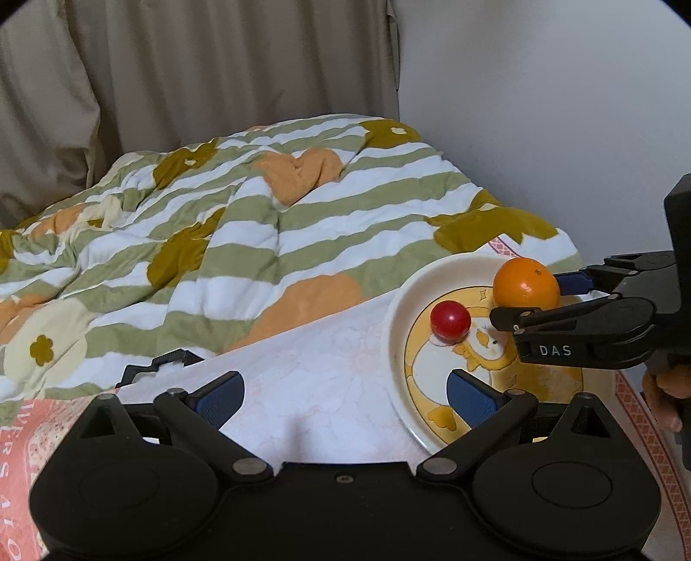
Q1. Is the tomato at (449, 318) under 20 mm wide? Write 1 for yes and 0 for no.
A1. 0

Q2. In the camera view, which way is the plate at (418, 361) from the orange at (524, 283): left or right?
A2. left

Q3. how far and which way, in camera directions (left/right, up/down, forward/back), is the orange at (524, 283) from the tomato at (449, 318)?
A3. 53 mm to the right / 27 mm up / 25 mm back

